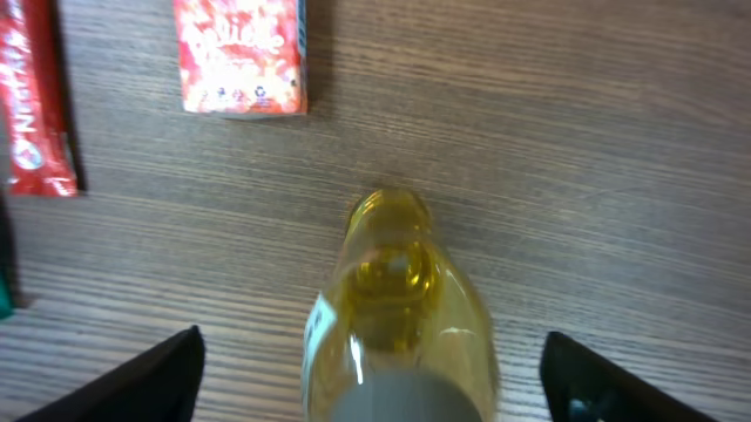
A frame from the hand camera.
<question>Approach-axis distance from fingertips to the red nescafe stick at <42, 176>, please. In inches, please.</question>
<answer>4.5 inches.</answer>
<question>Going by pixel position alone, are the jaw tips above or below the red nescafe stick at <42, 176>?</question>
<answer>Below.</answer>
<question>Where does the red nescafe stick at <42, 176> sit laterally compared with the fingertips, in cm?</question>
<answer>Left 17.3 centimetres.</answer>
